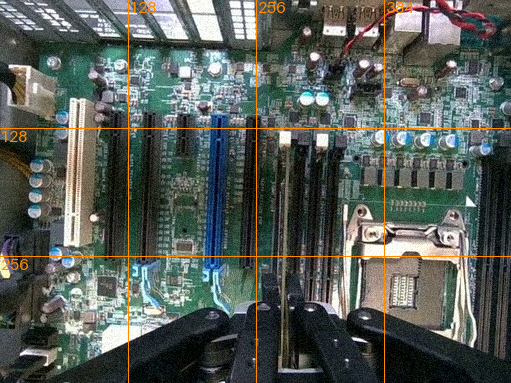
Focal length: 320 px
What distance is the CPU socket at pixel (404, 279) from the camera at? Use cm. 18.8 centimeters.
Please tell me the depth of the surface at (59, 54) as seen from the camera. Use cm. 19.2 centimeters.
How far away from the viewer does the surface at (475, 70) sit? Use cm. 18.7 centimeters.
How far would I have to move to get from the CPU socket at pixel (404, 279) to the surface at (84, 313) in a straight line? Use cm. 19.7 centimeters.
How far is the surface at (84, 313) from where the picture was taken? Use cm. 19.3 centimeters.
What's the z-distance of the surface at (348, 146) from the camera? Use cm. 19.0 centimeters.
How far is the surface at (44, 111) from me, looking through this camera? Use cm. 18.4 centimeters.
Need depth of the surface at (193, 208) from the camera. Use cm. 19.2 centimeters.
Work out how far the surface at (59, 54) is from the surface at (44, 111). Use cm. 3.8 centimeters.
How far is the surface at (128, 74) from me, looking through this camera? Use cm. 19.2 centimeters.
